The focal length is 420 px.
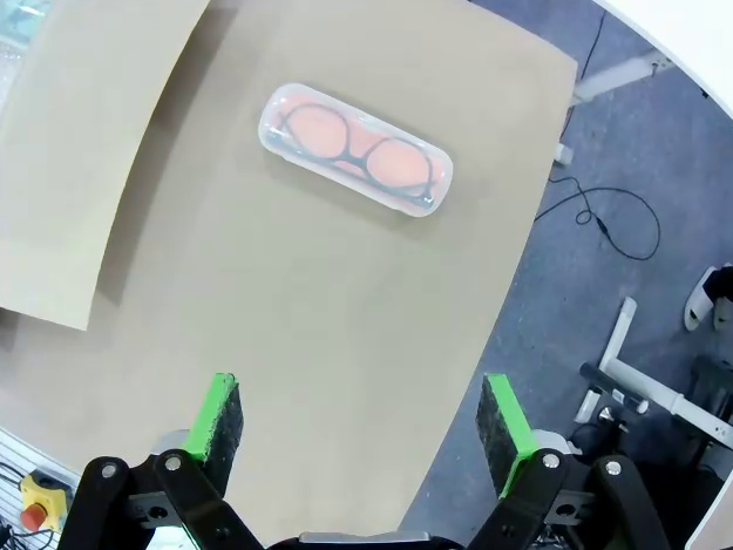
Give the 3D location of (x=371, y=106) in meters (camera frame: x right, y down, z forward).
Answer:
(0.004, -0.146, 0.348)

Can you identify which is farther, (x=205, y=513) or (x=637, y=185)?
(x=637, y=185)

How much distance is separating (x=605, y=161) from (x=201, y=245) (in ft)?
4.69

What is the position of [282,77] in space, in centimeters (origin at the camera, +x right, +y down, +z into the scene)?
(-7.3, -17.1, 33.7)

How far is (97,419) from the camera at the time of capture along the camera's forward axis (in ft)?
1.19

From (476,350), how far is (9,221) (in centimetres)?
42.8

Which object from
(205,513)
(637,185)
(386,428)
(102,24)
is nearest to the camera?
(205,513)

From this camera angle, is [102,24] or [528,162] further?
[528,162]

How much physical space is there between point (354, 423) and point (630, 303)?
4.533ft

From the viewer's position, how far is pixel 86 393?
357 mm

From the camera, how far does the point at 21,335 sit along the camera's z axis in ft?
1.12

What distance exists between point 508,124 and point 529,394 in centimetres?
124.7

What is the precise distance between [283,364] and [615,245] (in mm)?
1391

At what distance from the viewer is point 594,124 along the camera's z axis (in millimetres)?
1285

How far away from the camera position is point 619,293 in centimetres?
137.4

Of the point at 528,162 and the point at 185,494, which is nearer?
the point at 185,494

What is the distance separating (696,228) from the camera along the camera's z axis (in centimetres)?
138.4

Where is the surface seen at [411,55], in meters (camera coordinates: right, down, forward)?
(0.040, -0.197, 0.345)

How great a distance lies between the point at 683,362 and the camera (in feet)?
4.79

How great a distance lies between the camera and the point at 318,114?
0.34 metres

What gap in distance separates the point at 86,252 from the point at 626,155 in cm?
161.8

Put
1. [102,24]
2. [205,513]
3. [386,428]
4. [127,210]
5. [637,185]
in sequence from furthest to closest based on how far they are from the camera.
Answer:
[637,185] > [386,428] > [127,210] > [102,24] > [205,513]

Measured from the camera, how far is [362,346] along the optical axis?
0.38 m
